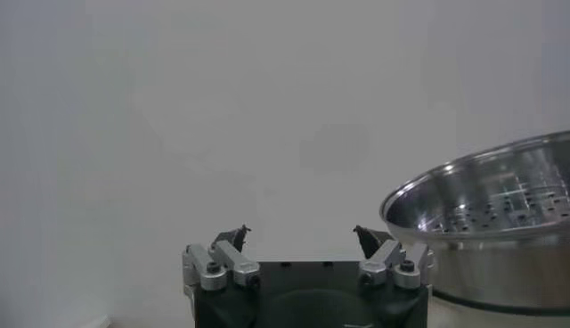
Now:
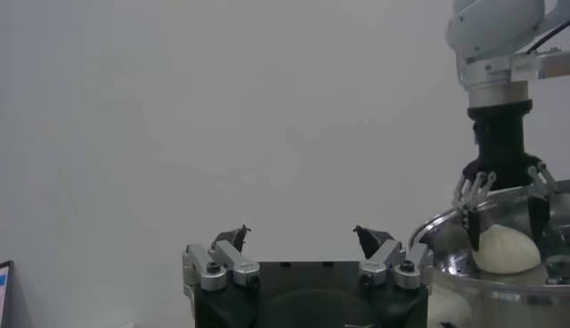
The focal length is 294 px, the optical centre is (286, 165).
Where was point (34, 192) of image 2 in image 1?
out of view
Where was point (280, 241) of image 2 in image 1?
[256, 221]
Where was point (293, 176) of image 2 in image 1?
[265, 153]
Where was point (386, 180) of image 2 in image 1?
[358, 152]
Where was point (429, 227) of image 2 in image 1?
[400, 193]
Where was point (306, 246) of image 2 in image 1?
[283, 224]
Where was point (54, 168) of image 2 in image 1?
[5, 160]
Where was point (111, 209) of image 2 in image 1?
[75, 200]
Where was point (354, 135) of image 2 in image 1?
[324, 109]
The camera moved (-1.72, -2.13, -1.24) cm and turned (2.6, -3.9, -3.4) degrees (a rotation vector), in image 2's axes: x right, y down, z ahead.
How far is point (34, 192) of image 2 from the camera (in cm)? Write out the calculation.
Match in image 1: out of view, so can't triangulate
Estimated depth: about 65.7 cm
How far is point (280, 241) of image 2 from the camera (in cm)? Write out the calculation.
Match in image 1: (256, 221)
Lens distortion: small
Without the rotation = (256, 221) rotated by (-2.6, 3.9, 3.4) degrees = (272, 233)
Shift in x = 272 - 280 = -8 px, too small to triangulate
Estimated depth: about 64.9 cm
